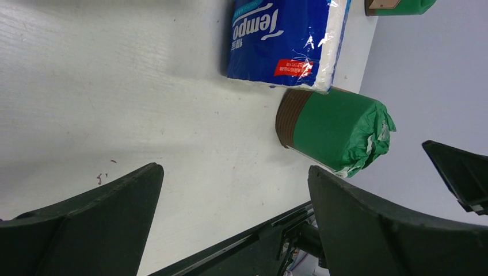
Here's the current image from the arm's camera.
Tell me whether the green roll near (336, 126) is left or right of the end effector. Right
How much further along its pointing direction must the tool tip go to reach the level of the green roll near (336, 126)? Approx. 14.2 cm
